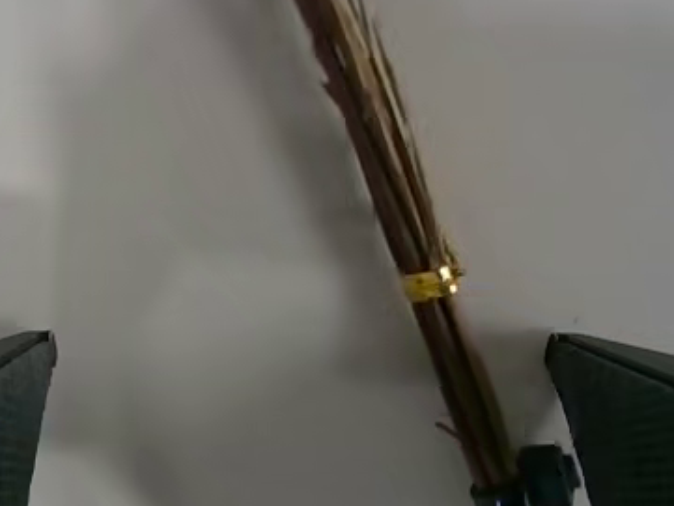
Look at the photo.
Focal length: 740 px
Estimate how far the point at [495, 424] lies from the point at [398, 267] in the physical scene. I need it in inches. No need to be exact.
1
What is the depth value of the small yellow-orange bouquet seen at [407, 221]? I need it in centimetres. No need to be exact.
11
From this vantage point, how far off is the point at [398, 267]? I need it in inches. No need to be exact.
4
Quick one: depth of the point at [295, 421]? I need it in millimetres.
116
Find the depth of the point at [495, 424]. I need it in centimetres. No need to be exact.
11
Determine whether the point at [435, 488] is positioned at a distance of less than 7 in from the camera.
Yes
